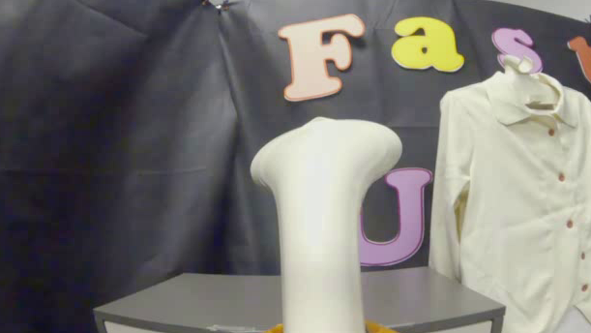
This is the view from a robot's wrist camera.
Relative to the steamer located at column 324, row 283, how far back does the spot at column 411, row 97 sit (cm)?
74.7 centimeters
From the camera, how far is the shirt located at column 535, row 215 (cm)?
42.5 centimeters
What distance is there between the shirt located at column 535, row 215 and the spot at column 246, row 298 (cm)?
50.1 centimeters
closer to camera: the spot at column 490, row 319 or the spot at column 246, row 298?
The spot at column 490, row 319
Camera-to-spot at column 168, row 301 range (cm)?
38.3 centimeters
